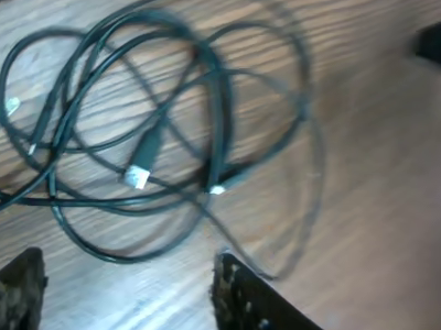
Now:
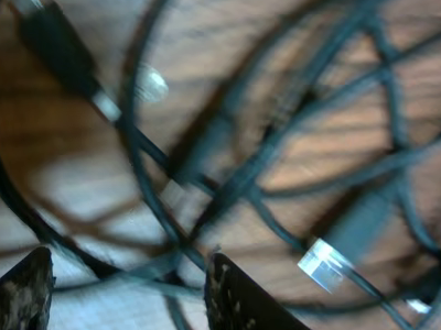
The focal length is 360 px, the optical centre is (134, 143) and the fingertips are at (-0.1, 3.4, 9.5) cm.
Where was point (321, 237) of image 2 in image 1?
[132, 163]
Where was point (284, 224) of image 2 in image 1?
[111, 162]
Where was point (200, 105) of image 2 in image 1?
[40, 107]
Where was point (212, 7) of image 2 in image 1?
[33, 64]
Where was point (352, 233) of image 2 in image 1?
[144, 156]
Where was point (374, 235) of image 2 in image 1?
[158, 154]
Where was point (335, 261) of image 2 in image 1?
[139, 172]
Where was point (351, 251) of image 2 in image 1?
[147, 165]
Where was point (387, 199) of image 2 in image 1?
[160, 134]
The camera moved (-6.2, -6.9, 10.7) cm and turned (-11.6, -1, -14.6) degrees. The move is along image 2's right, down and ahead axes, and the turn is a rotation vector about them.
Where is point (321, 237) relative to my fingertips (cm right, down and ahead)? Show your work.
Match in image 1: (132, 163)
Lens distortion: small
Corrected for the turn = (132, 163) rotated by (11.6, 1, 14.6) degrees = (143, 90)
Shift in x = 143 − 321 = -178 px
Pixels from centre = 143 − 134 = 9 px
Depth = (focal length × move right − pixels from centre × move ahead) ÷ shift = (360 × (-6.2) − 9 × 10.7) ÷ (-178) = (-2232 − 96.3) ÷ (-178) = -2328.3 ÷ (-178) = 13.1 cm
Right of the camera = (x − centre x) × depth ÷ focal length = (321 − 134) × 13.1 ÷ 360 = 6.8 cm
Down from the camera = (y − centre y) × depth ÷ focal length = (237 − 143) × 13.1 ÷ 360 = 3.4 cm
Offset = (right, down, depth) − fingertips = (6.8, 3.4, 13.1) − (-0.1, 3.4, 9.5) = (6.9, 0.0, 3.6) cm
If I closed now, would that point be between the fingertips? no
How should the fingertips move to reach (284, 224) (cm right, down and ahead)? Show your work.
Match in image 1: (111, 162)
Lens distortion: small
Corrected for the turn = (111, 162) rotated by (11.6, 1, 14.6) degrees = (122, 84)
Shift in x = 122 − 284 = -162 px
Pixels from centre = 122 − 134 = -12 px
Depth = (focal length × move right − pixels from centre × move ahead) ÷ shift = (360 × (-6.2) − (-12) × 10.7) ÷ (-162) = (-2232 − (-128.4)) ÷ (-162) = -2103.6 ÷ (-162) = 13.0 cm
Right of the camera = (x − centre x) × depth ÷ focal length = (284 − 134) × 13.0 ÷ 360 = 5.4 cm
Down from the camera = (y − centre y) × depth ÷ focal length = (224 − 143) × 13.0 ÷ 360 = 2.9 cm
Offset = (right, down, depth) − fingertips = (5.4, 2.9, 13.0) − (-0.1, 3.4, 9.5) = (5.5, -0.5, 3.5) cm
If I closed now, would that point be between the fingertips? no
